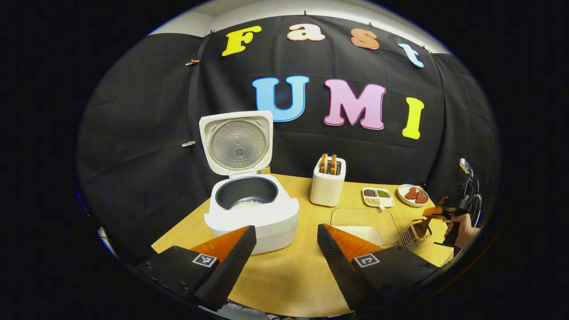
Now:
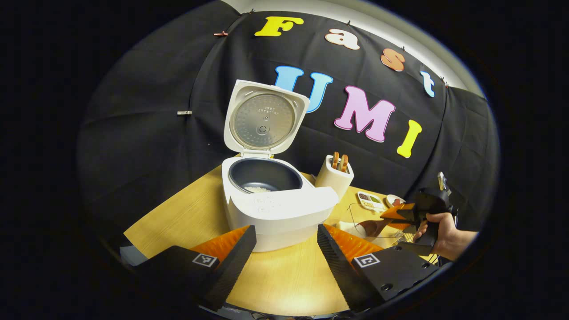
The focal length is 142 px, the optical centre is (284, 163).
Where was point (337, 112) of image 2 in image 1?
[324, 110]
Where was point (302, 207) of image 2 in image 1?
[255, 222]
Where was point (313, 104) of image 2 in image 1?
[296, 109]
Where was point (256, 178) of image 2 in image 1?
[247, 194]
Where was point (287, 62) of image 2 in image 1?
[260, 73]
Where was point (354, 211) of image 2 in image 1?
[356, 212]
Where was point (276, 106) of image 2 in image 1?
[242, 130]
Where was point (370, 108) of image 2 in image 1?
[357, 97]
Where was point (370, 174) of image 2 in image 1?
[379, 166]
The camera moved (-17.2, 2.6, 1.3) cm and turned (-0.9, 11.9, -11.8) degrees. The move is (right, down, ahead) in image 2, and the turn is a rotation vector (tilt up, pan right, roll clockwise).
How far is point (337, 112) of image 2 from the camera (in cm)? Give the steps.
Match in image 1: (324, 110)
Lens distortion: too large to triangulate
Depth ≈ 71.9 cm
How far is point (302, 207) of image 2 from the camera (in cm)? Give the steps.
Match in image 1: (255, 222)
Lens distortion: too large to triangulate
Depth ≈ 23.4 cm
